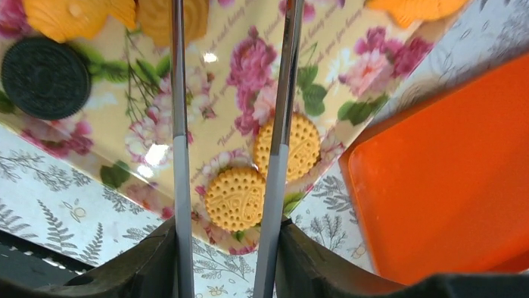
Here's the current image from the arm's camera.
Prompt: If the gripper were directly over the black cookie at column 46, row 81 but should be over the golden cookie at column 238, row 187, which way should it shift to correct the error, left or right?
A: right
B: left
Response: A

Prompt: Nudging the flowered tray at column 360, row 55 so it sits nearer the image's vertical centre line means moving it which way, right or left?
A: left
B: right
Response: A

Prompt: Suppose the picture is rotated 360 degrees. Which side of the gripper would the black cookie at column 46, row 81 then be on, left or right?
A: left
B: right
Response: A

Prompt: Does moving the golden cookie at column 238, row 187 rightward, as the camera sees it, eat into the gap between it and the orange cookie at column 68, row 17?
A: no
B: yes
Response: A

